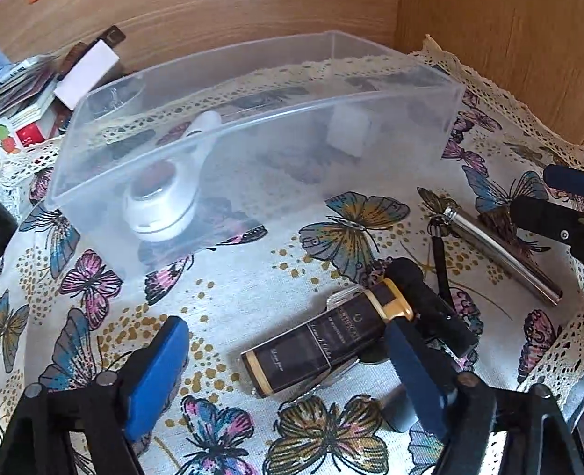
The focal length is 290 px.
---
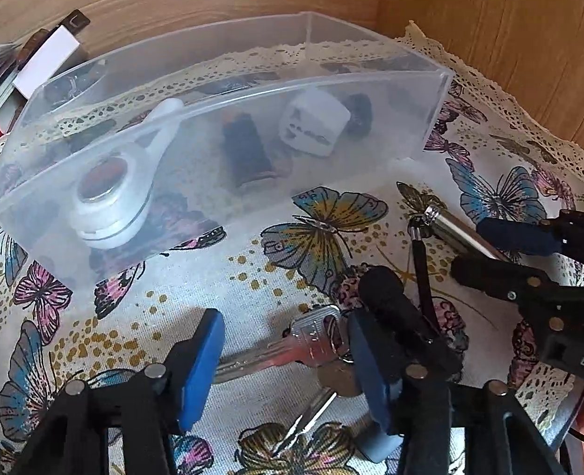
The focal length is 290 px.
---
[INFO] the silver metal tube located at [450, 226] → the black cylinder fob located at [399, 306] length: 7.0 centimetres
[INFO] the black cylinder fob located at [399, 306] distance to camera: 11.0 centimetres
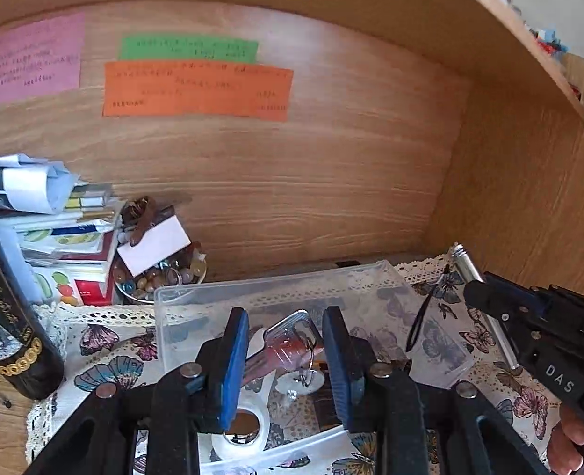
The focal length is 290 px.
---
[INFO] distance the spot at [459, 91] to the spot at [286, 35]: 30.0 centimetres
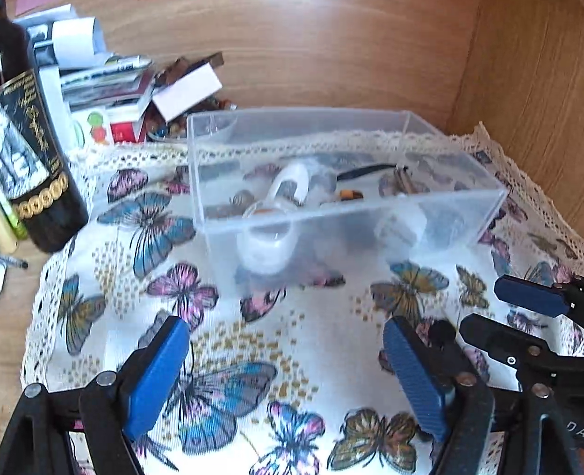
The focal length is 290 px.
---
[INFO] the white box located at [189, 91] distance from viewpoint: 26.0 centimetres
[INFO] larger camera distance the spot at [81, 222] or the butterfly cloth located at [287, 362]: The spot at [81, 222]
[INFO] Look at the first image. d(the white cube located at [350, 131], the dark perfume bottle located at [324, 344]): 10.8 centimetres
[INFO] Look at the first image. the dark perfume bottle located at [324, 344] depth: 11.4 centimetres
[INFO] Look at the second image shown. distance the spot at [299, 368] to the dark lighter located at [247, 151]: 9.3 centimetres
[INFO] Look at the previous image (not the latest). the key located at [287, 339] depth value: 12.8 centimetres
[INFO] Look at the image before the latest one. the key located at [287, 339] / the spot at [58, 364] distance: 24.6 centimetres
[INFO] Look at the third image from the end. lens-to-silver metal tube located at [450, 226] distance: 14.8 centimetres
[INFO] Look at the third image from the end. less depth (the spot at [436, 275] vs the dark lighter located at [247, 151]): The dark lighter located at [247, 151]
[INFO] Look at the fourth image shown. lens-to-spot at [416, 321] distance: 19.0 centimetres
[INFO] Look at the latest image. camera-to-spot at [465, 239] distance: 24.2 centimetres
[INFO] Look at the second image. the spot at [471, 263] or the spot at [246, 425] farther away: The spot at [471, 263]
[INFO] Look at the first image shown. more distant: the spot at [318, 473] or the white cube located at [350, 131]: The white cube located at [350, 131]
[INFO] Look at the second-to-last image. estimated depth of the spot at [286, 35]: 25.7 centimetres
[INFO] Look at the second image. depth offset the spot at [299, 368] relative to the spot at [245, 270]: -2.4 centimetres
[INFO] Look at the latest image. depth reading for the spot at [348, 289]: 20.3 centimetres
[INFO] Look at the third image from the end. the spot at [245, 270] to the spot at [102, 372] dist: 8.6 centimetres
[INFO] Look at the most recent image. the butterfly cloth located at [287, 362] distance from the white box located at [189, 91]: 27.0 centimetres
